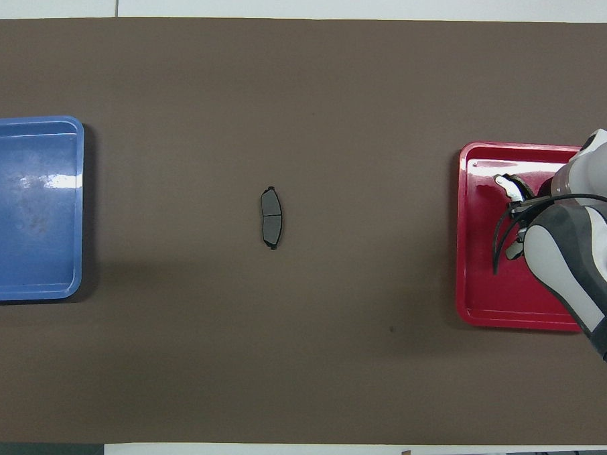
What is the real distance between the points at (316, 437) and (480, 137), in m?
0.628
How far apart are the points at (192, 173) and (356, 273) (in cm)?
36.1
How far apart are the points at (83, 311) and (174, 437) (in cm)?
28.0
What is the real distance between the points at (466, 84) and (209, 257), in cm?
59.0
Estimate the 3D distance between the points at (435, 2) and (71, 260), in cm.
85.4
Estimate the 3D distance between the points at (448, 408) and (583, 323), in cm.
41.5
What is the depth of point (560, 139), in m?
0.875
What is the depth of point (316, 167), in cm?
87.4
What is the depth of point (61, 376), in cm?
81.6
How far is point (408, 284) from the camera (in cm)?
84.3
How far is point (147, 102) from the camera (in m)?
0.883
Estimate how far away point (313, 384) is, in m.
0.822
